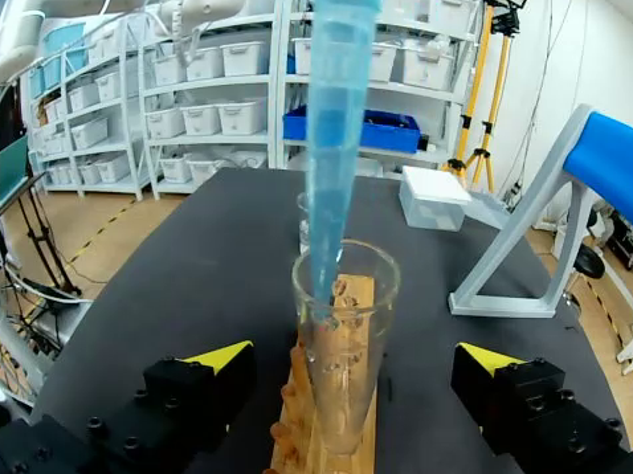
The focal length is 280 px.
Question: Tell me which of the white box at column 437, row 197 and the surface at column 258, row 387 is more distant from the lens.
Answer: The white box at column 437, row 197.

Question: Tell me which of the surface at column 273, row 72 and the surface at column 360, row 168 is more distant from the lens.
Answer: The surface at column 360, row 168.

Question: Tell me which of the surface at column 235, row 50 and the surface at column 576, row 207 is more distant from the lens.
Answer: The surface at column 235, row 50.

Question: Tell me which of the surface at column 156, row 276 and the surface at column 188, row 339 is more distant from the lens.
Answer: The surface at column 156, row 276.

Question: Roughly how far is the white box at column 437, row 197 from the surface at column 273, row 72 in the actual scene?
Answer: 1.541 meters.

